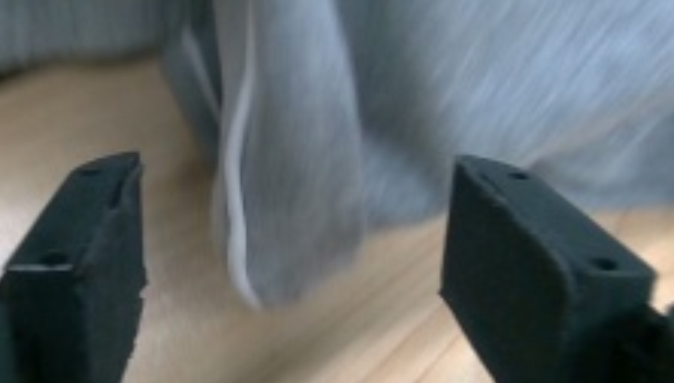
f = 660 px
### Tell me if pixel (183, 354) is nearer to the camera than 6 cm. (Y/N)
N.

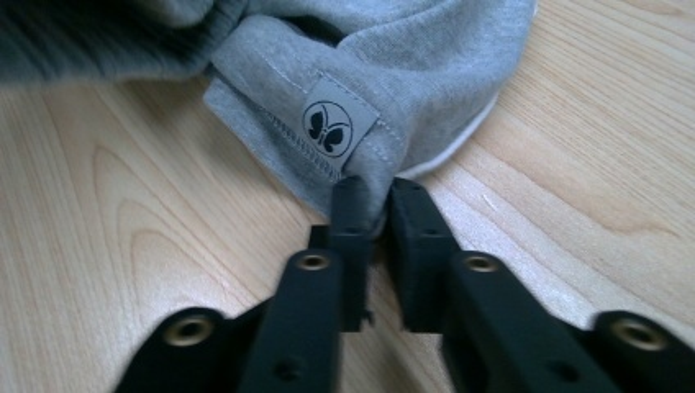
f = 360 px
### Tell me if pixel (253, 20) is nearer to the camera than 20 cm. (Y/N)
Y.

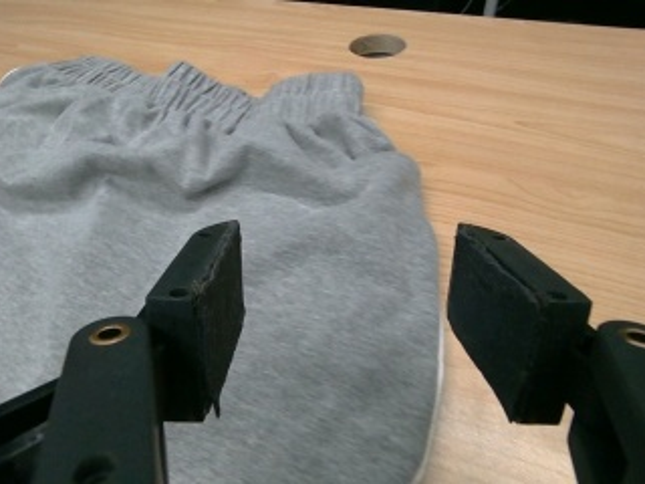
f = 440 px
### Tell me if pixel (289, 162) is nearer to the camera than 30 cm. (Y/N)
Y.

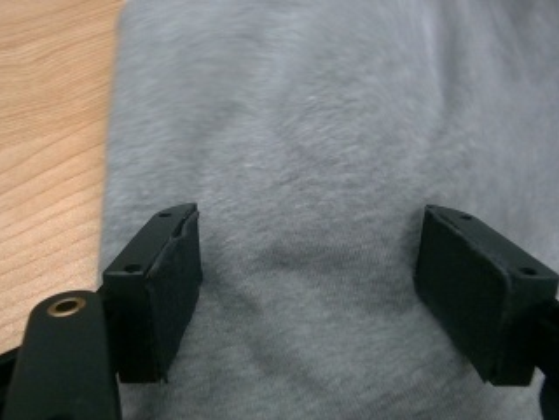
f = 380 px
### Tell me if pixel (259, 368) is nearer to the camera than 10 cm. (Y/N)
Y.

